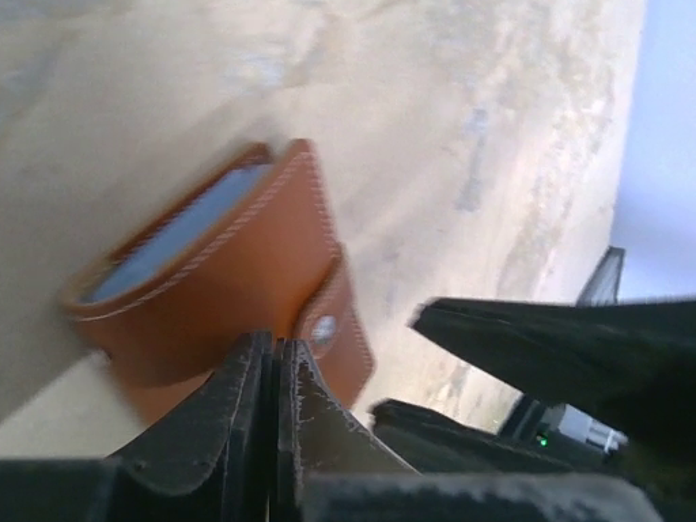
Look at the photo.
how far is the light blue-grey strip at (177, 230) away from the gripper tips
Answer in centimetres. 3.8 cm
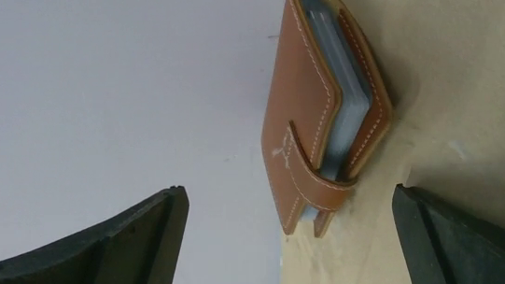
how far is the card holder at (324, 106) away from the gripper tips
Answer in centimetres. 3.2 cm
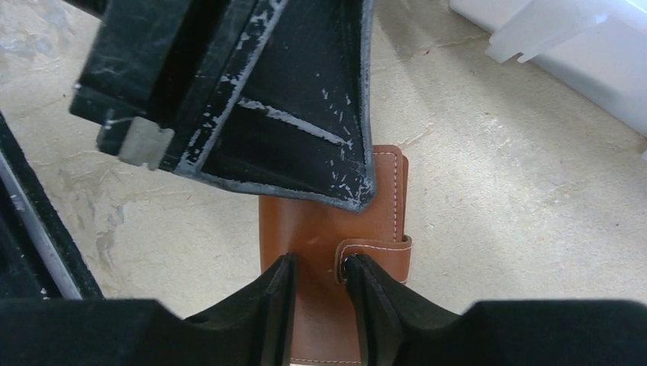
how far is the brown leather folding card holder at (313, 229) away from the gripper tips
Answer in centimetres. 1.0 cm
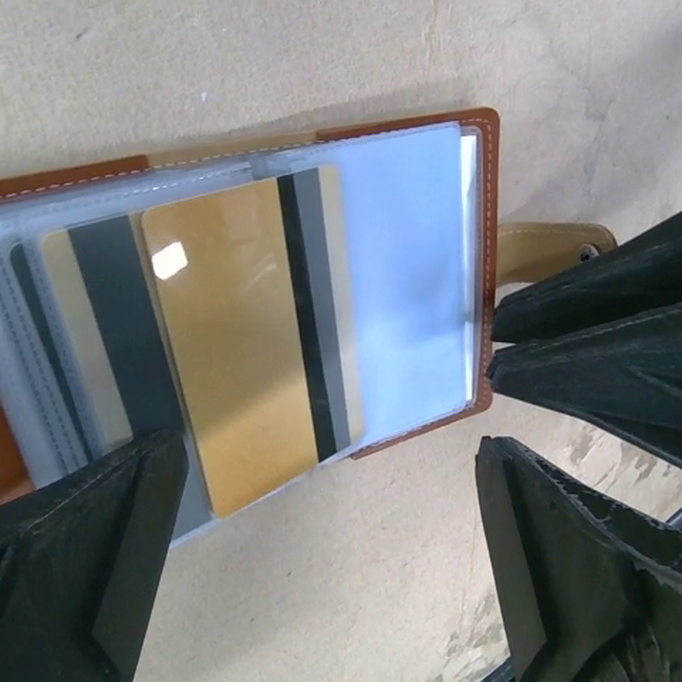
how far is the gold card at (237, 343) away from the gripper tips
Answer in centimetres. 3.4 cm
